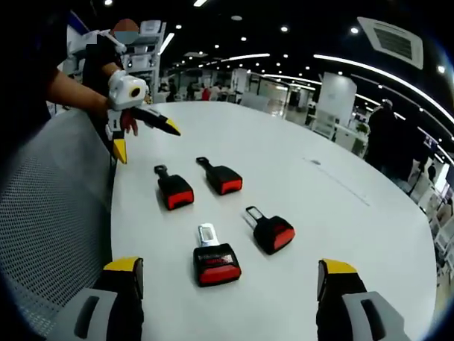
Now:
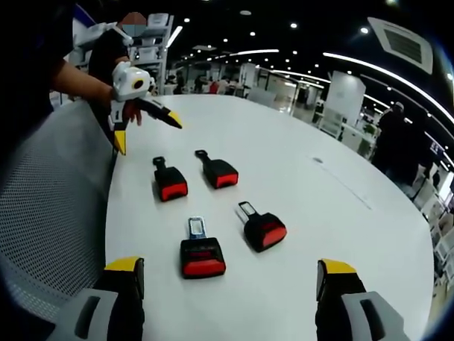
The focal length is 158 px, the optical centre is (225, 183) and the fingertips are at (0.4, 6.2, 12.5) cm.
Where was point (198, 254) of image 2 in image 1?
[213, 261]
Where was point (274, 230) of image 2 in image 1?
[283, 232]
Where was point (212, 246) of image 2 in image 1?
[226, 252]
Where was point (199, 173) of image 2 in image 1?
[202, 180]
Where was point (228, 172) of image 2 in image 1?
[232, 178]
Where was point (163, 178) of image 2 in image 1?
[168, 187]
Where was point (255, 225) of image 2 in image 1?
[264, 229]
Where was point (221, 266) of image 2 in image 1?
[237, 271]
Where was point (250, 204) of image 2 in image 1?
[257, 209]
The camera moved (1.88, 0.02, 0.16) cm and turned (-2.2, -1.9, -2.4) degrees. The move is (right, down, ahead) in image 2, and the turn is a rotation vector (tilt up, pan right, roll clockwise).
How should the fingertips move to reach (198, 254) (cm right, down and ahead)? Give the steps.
In image 1: (213, 261)
Lens distortion: small
With the camera's turn undone = (213, 261) rotated by (2.2, 1.9, 2.4) degrees = (215, 253)
Parallax in x = 215 - 198 = 17 px
Pixels from centre = 215 - 225 = -10 px
Depth = (focal length · move right - pixels from centre · move ahead) / parallax = (158 · 1.88 - (-10) · 0.16) / 17 = (297.04 - (-1.6)) / 17 = 298.64 / 17 = 17.6 cm
Right of the camera ≈ -3.2 cm
Down from the camera ≈ 8.7 cm
From the fingertips = (right, down, depth) - fingertips = (-3.2, 8.7, 17.6) - (0.4, 6.2, 12.5) = (-3.6, 2.5, 5.1) cm
Would the fingertips close on that exact spot? no
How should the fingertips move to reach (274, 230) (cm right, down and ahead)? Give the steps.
In image 1: (283, 232)
Lens distortion: too large to triangulate
Depth by eye ≈ 20.2 cm
Right of the camera ≈ 6.7 cm
Down from the camera ≈ 6.4 cm
From the fingertips = (right, down, depth) - fingertips = (6.7, 6.4, 20.2) - (0.4, 6.2, 12.5) = (6.3, 0.2, 7.7) cm
Would the fingertips close on that exact spot? no
